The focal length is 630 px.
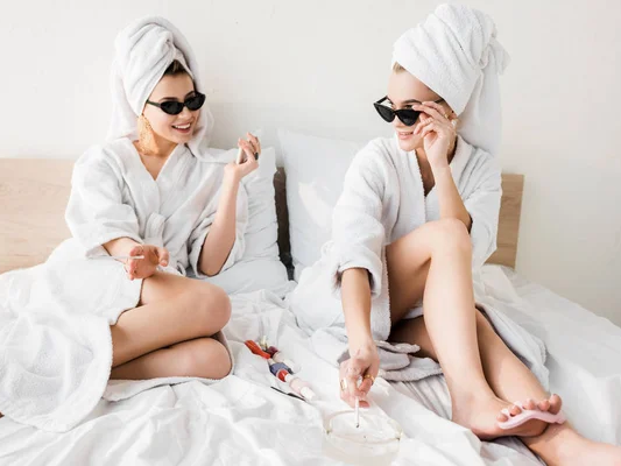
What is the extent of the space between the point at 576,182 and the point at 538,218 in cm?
18

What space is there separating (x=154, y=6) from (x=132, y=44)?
0.30 metres

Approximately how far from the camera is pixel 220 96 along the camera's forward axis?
200 centimetres

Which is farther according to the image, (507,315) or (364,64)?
(364,64)

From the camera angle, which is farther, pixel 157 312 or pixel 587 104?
pixel 587 104

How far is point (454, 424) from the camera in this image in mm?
1055

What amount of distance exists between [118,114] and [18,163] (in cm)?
38

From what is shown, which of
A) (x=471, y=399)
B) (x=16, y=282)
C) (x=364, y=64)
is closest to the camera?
(x=471, y=399)

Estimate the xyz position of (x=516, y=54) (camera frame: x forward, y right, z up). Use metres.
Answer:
(2.07, 0.67, 0.58)

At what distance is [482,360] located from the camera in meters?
1.23

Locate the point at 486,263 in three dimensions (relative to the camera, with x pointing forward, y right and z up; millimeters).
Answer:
(2143, 595, -104)

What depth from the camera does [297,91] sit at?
2.03 m

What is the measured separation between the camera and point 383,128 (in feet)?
6.87

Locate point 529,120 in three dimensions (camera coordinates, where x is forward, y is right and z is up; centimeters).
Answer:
(213, 74, 38)

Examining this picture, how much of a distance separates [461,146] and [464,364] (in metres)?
0.59

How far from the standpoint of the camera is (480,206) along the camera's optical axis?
4.83 ft

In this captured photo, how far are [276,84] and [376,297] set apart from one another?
92 cm

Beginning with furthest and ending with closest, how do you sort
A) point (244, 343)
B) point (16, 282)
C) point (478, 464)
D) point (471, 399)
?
point (16, 282), point (244, 343), point (471, 399), point (478, 464)

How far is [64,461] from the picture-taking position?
0.91m

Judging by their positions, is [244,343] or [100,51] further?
[100,51]

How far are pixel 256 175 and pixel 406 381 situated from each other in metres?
0.82

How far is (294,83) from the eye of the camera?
6.63ft

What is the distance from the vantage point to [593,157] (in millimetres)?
2177
